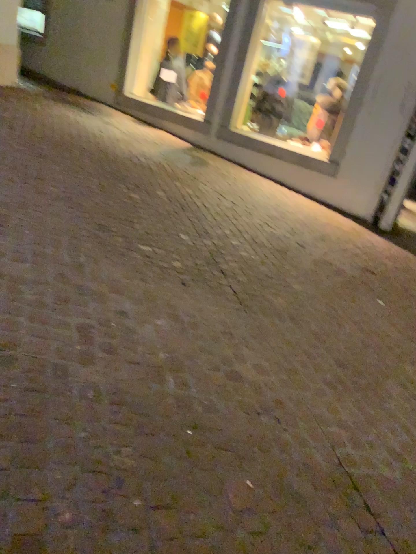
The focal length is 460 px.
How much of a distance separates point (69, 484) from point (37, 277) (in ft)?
4.27

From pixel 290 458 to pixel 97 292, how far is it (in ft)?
4.35

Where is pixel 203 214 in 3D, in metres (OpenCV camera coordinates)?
(-0.04, -0.57, 4.62)

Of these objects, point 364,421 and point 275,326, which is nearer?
point 364,421

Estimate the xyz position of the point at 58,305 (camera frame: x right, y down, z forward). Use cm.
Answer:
(-75, 17, 230)

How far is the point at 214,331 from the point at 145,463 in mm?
1094

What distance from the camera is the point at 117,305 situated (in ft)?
8.20

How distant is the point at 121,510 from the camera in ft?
4.68

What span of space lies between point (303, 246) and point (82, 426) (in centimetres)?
355

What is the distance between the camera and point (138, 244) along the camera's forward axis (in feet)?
11.0

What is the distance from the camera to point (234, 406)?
2092 millimetres

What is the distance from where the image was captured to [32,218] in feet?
10.2

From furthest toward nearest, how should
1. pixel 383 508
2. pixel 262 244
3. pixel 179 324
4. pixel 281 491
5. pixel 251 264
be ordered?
pixel 262 244
pixel 251 264
pixel 179 324
pixel 383 508
pixel 281 491

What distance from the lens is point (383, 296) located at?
14.0 feet

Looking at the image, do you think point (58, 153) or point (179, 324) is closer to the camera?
point (179, 324)

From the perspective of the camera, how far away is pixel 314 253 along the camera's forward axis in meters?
4.74

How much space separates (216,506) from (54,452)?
582mm

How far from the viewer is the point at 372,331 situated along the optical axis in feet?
11.5

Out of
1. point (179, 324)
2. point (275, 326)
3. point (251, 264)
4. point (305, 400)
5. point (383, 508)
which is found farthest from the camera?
point (251, 264)

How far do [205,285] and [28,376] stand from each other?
5.09ft

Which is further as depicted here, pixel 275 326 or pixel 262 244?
pixel 262 244

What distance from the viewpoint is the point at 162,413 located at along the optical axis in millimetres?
1881

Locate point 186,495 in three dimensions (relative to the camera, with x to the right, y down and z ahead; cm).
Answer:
(-7, 77, 157)
